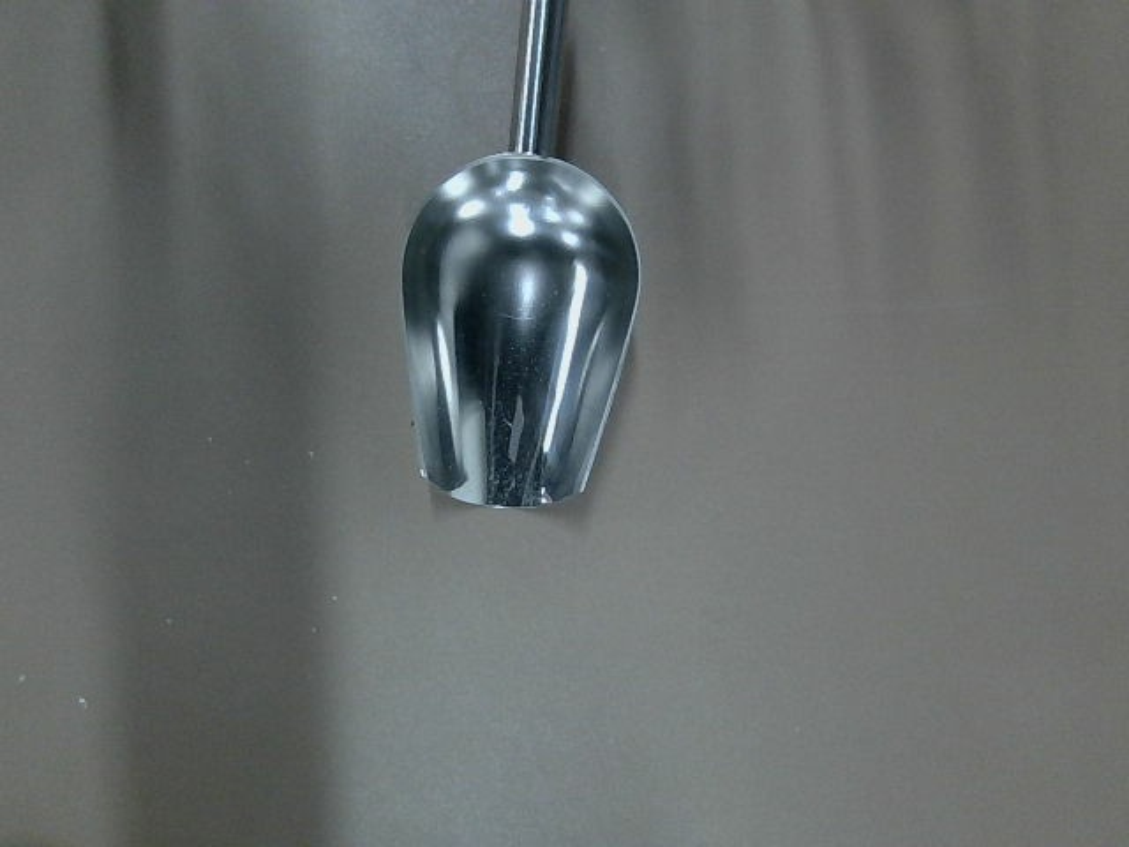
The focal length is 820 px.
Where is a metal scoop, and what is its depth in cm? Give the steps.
Location: (519, 254)
Opposite edges: (520, 52), (520, 505)
Span in the image = 505 - 52 = 453 px
Physical span: about 18.5 cm
Distance from the camera = focal length * physical span / span in the image = 820 * 18.5 / 453 = 33.5 cm
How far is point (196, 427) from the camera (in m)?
0.351
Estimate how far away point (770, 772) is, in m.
0.372
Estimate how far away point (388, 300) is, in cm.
36.1
